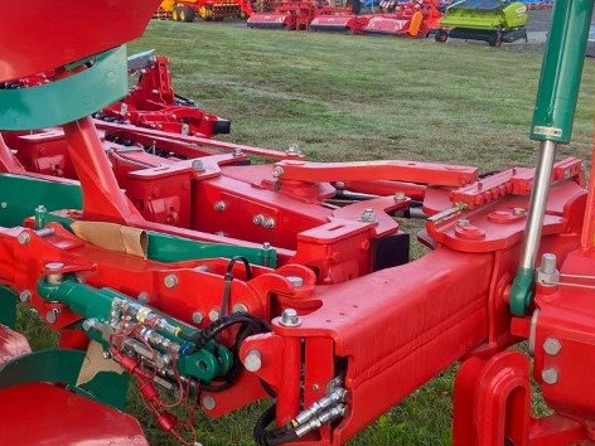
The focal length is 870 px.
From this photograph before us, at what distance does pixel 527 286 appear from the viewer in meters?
2.63

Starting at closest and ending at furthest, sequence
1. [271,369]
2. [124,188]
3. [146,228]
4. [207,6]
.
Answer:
[271,369], [146,228], [124,188], [207,6]

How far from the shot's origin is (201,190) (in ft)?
11.3

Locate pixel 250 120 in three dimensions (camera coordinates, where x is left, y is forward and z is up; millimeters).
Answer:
(584, 10606, 1256)

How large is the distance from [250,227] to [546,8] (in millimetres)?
30715

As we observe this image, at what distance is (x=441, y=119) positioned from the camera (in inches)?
433

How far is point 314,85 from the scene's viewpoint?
14.0 m

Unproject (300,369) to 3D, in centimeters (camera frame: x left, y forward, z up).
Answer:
(0, 219, -36)

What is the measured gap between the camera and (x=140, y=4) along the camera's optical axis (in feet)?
7.63

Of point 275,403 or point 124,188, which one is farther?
point 124,188

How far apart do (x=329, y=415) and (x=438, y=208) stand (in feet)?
3.74

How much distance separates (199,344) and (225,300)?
152 mm

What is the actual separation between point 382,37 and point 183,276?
2235 centimetres

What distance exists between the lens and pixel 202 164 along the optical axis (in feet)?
11.8

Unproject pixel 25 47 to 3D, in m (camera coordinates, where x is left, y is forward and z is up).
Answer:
(0.74, 2.30, 0.48)

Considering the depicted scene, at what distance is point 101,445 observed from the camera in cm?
303

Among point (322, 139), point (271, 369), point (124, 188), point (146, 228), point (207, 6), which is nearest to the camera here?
point (271, 369)

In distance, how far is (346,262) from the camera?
8.70 ft

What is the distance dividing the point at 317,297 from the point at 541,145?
788 millimetres

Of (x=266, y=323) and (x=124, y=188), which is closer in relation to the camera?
(x=266, y=323)

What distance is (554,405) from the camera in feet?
8.18

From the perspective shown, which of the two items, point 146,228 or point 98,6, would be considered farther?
point 146,228

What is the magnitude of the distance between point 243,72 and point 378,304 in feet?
43.9
